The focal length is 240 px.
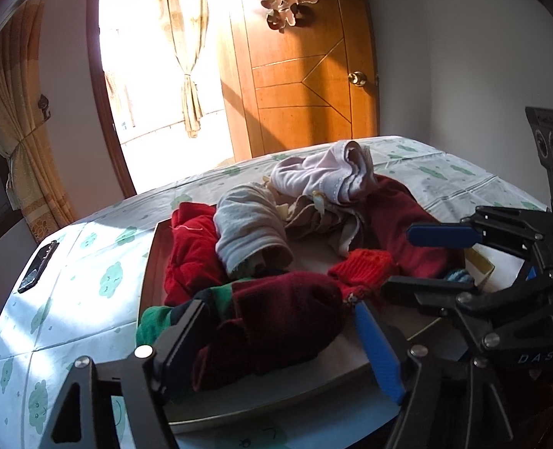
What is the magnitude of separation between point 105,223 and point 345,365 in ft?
1.534

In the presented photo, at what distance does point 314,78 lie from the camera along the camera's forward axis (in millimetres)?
850

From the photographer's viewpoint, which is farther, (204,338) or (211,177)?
(211,177)

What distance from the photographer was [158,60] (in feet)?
5.517

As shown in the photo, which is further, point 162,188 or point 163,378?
point 162,188

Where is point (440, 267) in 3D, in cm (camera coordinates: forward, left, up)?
(13.3, -11.4, -2.8)

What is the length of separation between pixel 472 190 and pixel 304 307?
41.2 cm

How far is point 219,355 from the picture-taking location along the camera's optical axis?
11.0cm

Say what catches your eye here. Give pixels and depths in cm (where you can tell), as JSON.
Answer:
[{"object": "black remote", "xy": [38, 266]}, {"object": "wooden door", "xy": [307, 68], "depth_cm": 84.0}, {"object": "grey-white garment", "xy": [249, 226], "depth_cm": 18.3}, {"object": "shallow drawer", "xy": [272, 398]}]

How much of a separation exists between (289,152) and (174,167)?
2.041 m

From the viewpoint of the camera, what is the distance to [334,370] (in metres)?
0.128

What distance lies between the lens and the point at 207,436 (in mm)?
93

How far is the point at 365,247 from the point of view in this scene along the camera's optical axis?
21.5 centimetres

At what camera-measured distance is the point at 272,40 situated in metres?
0.847

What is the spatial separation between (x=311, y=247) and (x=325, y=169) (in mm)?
80

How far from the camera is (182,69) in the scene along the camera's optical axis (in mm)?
1838

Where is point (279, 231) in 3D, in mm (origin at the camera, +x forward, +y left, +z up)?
(196, -2, -6)

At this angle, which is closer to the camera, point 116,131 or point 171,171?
point 116,131
